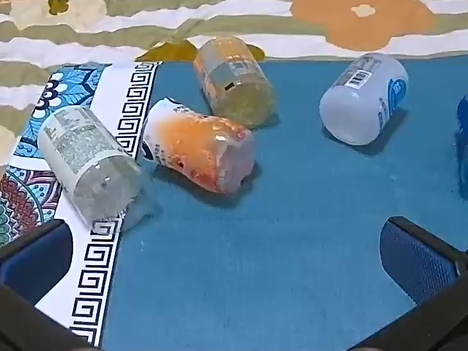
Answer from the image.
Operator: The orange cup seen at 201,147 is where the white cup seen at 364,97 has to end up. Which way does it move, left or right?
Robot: left
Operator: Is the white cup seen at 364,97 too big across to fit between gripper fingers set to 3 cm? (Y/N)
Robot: Y
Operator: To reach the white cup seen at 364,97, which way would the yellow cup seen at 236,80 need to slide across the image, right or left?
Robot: right
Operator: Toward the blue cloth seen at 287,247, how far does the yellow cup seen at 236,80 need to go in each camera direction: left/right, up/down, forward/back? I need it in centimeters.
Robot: right: 3.9 cm, down: 13.3 cm and back: 6.5 cm
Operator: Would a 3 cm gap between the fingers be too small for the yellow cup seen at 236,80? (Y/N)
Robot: Y
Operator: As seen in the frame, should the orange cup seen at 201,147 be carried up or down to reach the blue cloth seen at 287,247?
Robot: down
